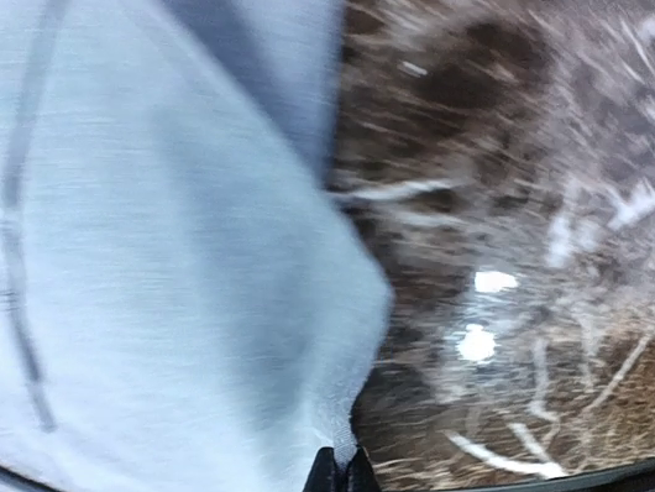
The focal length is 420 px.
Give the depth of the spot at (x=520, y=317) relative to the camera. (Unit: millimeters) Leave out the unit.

120

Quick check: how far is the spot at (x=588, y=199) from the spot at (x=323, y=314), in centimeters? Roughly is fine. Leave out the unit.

9

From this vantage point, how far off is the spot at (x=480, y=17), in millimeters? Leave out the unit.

99

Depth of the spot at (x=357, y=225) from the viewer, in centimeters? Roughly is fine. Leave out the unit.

12

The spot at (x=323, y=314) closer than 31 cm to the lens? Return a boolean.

true

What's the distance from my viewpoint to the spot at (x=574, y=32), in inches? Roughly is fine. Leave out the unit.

4

